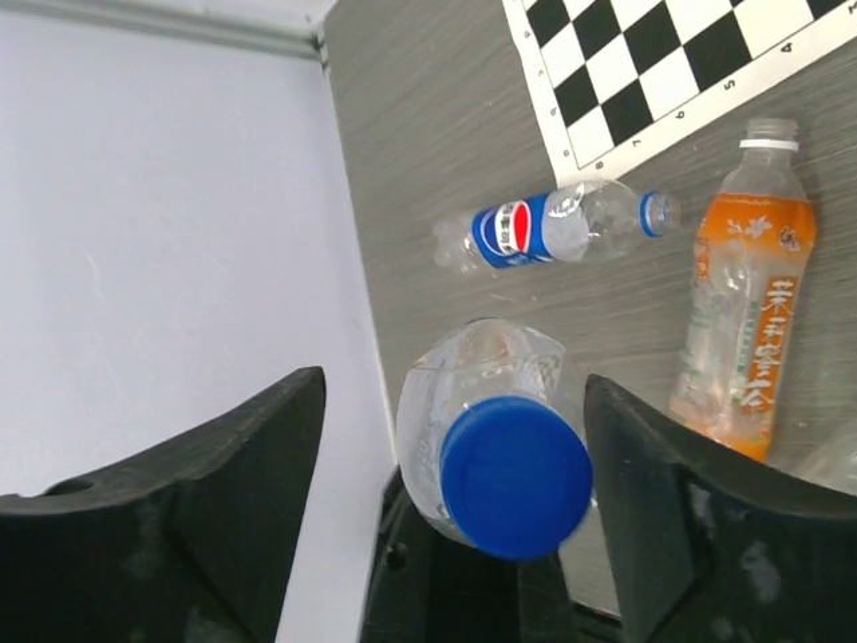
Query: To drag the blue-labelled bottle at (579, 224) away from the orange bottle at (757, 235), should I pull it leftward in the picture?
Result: yes
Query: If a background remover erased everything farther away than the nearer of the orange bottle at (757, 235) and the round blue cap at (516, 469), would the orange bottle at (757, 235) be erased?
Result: yes
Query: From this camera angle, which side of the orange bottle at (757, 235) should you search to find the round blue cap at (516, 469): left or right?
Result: left
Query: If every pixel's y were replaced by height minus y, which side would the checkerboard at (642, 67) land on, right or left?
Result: right
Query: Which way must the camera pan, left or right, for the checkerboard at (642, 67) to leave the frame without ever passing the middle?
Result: left
